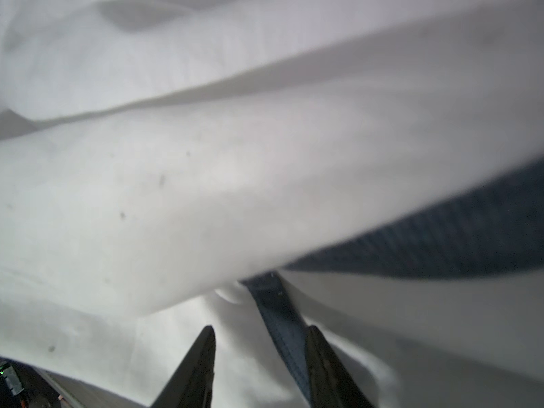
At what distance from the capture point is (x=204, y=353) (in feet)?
0.250

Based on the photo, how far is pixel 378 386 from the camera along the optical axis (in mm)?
97

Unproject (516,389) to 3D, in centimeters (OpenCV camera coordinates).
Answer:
(7.9, 5.7, 7.7)

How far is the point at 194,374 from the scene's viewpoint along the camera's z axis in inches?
2.66

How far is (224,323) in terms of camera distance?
126mm

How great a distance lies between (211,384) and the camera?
8.5 centimetres

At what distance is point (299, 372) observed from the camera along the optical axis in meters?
0.106

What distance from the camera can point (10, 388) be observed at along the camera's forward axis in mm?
286

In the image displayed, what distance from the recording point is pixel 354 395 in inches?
2.45

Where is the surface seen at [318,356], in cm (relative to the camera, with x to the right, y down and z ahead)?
(1.6, 4.9, 7.8)

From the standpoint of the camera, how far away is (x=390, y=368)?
0.310ft

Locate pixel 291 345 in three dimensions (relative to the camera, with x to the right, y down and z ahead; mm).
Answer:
(9, 62, 107)
